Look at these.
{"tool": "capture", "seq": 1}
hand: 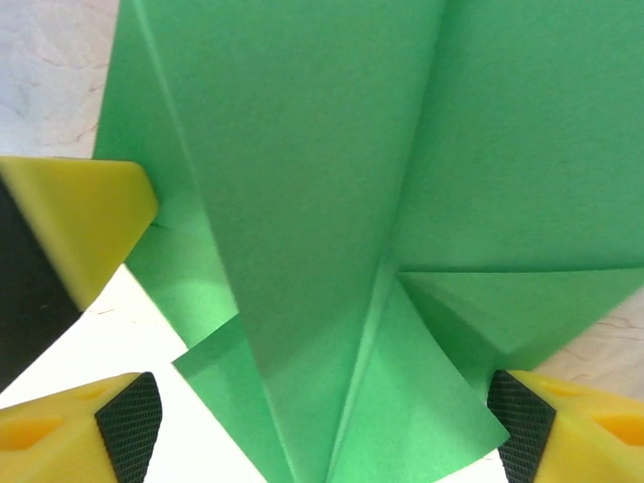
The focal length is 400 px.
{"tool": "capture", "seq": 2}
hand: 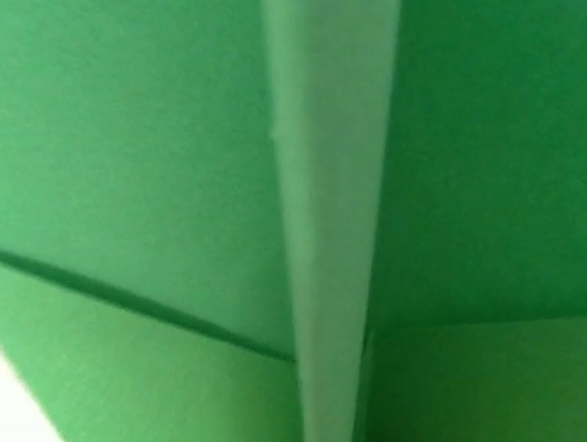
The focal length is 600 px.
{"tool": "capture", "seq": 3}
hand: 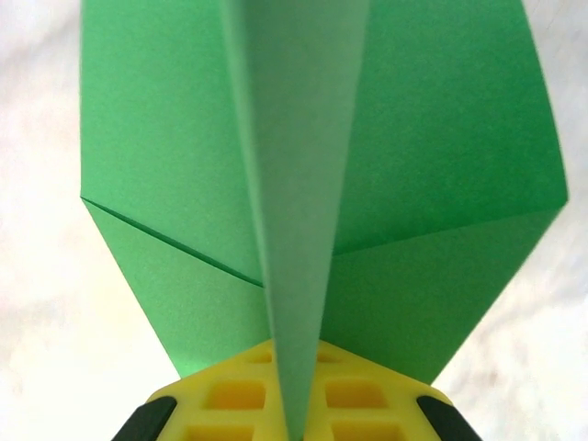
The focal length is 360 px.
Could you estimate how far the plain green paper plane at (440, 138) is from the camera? 7.5 cm.
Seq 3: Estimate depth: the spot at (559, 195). 7.5 cm.
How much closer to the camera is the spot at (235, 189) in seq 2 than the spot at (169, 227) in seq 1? 4.3 cm.
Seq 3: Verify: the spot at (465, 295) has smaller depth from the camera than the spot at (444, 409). No.
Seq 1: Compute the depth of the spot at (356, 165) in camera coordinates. 8.6 cm.
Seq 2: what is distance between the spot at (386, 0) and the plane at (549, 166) 2.8 cm.
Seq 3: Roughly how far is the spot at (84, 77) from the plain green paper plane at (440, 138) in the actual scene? 7.7 cm.
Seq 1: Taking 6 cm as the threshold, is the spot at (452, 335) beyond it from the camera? Yes.
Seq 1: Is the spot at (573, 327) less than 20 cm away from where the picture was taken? Yes.
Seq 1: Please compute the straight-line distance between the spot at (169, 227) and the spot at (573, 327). 11.0 cm.
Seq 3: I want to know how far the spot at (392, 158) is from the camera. 7.5 cm.
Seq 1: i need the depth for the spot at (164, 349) 14.7 cm.
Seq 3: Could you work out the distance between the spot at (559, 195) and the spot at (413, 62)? 4.1 cm.
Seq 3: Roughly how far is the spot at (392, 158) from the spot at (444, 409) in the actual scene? 4.8 cm.
